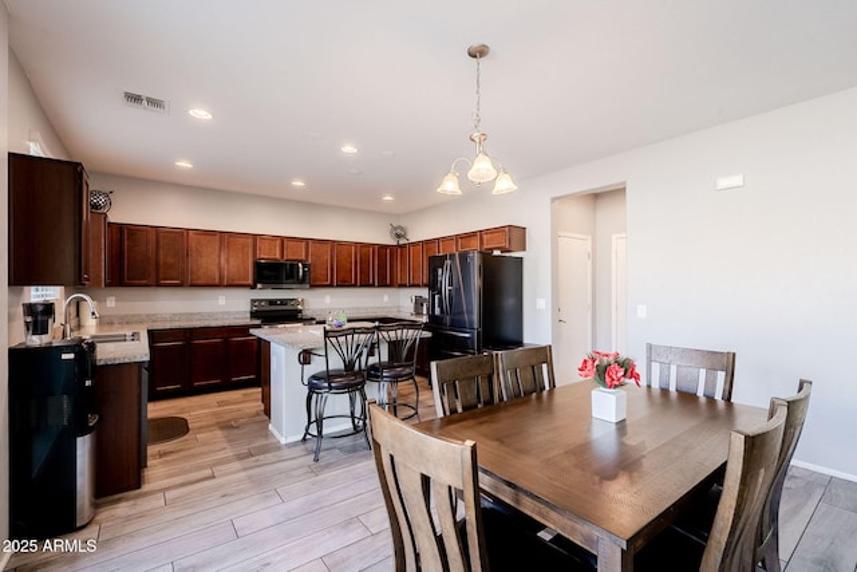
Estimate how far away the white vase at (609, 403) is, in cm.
178.3
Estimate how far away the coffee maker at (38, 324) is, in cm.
229.7
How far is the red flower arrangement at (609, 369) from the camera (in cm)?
180.9
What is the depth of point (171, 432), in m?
3.70
